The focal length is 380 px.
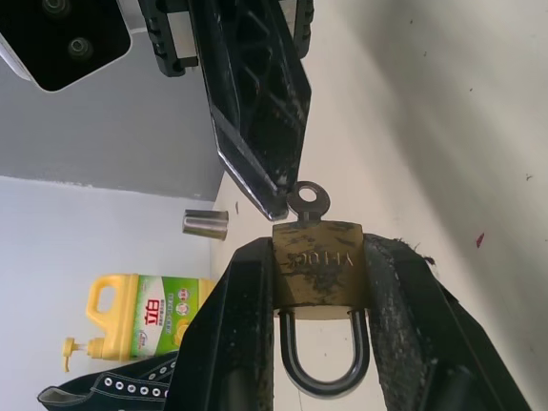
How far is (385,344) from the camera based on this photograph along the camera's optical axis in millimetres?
75

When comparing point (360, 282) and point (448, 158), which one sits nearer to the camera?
point (360, 282)

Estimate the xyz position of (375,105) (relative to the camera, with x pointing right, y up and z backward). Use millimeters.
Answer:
(67, 66, -247)

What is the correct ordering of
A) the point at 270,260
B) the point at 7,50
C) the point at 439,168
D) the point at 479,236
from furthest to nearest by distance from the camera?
the point at 439,168 → the point at 479,236 → the point at 7,50 → the point at 270,260

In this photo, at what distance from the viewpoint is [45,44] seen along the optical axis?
12.5cm

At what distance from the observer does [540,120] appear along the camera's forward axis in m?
0.132

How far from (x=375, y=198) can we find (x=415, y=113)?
0.055m

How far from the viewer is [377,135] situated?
0.239 m

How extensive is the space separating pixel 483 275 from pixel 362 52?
18.8 cm

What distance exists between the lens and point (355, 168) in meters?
0.259

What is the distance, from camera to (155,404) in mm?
510

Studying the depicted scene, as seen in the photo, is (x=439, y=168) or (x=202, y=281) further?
(x=202, y=281)

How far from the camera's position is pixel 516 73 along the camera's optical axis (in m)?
0.144

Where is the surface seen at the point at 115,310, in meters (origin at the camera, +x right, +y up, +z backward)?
(-0.257, -0.171, -0.609)

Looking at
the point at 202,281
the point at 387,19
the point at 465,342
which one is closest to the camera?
the point at 465,342

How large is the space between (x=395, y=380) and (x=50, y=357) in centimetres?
68.8

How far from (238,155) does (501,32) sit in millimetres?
134

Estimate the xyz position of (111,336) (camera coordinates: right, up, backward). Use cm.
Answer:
(-25.5, -20.7, -58.9)

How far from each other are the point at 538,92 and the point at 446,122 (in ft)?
0.157

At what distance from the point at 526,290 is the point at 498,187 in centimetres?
4.1

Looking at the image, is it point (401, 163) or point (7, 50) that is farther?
point (401, 163)

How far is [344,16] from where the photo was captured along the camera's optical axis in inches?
12.12

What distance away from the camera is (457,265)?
160 millimetres
